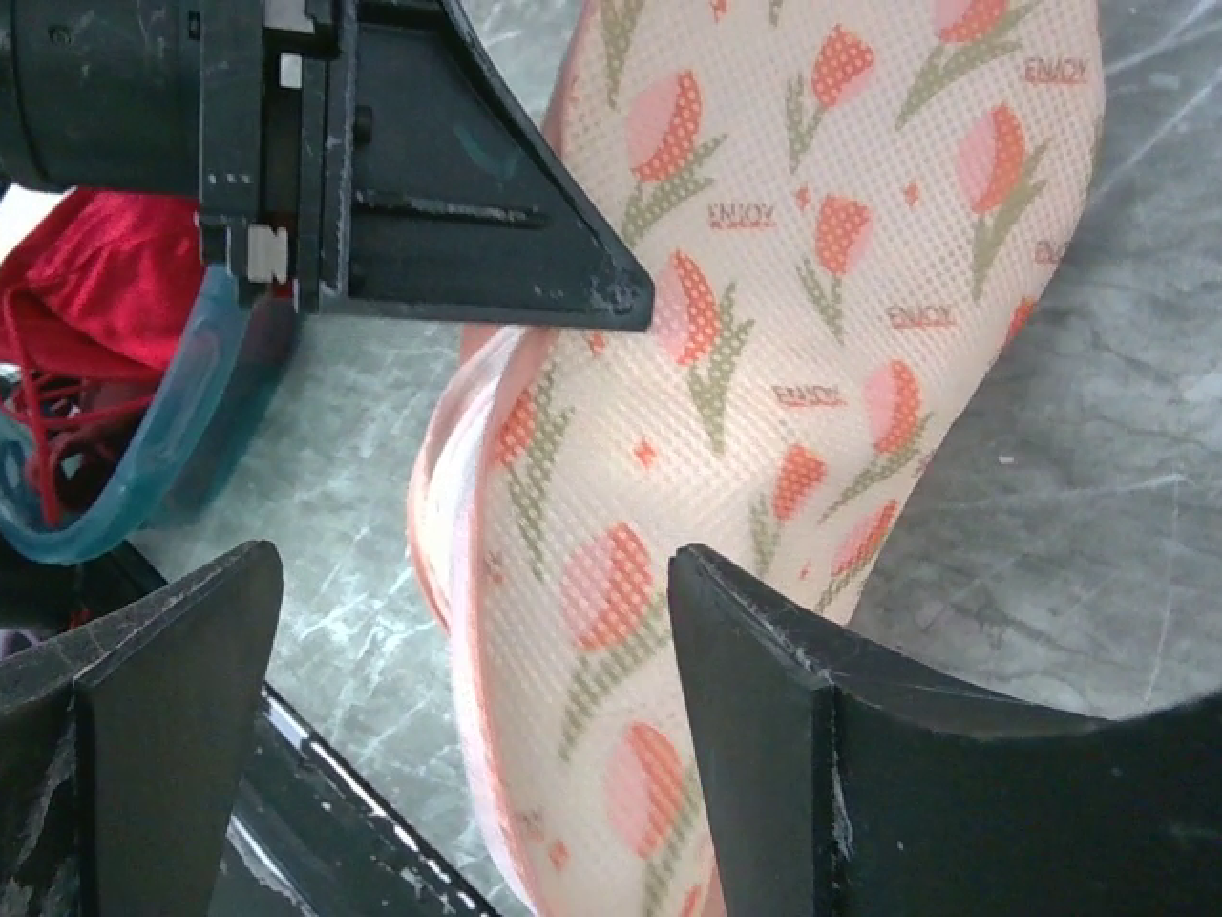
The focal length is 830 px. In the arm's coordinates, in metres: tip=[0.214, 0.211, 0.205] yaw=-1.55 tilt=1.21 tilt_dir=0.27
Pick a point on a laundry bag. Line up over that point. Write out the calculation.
Laundry bag: pixel (831, 153)
Going straight down, the gripper lands at: (613, 587)
Gap right in the picture ≈ 0.053 m
Gap up in the picture ≈ 0.113 m
Picture right, in the arm's axes = (cos(yaw), sin(yaw)) = (cos(-1.55), sin(-1.55)) = (0.021, -1.000)
Picture up, in the arm's axes = (-sin(yaw), cos(yaw)) = (1.000, 0.021)
Move = gap right × picture right + gap up × picture up = 0.053 × (0.021, -1.000) + 0.113 × (1.000, 0.021) = (0.114, -0.051) m
Target = tip + move = (0.214, 0.211) + (0.114, -0.051) = (0.328, 0.160) m
Distance to move = √(0.114² + (-0.051)²) = 0.125 m
Lined up before moving (within 0.02 m)? 0.125 ≥ 0.02, so no
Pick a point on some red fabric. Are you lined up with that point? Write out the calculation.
Red fabric: pixel (94, 285)
Going straight down, the gripper lands at: (613, 587)
Gap right in the picture ≈ -0.311 m
Gap up in the picture ≈ 0.178 m
Picture right, in the arm's axes = (cos(yaw), sin(yaw)) = (cos(-1.55), sin(-1.55)) = (0.021, -1.000)
Picture up, in the arm's axes = (-sin(yaw), cos(yaw)) = (1.000, 0.021)
Move = gap right × picture right + gap up × picture up = -0.311 × (0.021, -1.000) + 0.178 × (1.000, 0.021) = (0.171, 0.315) m
Target = tip + move = (0.214, 0.211) + (0.171, 0.315) = (0.385, 0.526) m
Distance to move = √(0.171² + 0.315²) = 0.358 m
Lined up (within 0.02 m)? 0.358 ≥ 0.02, so no
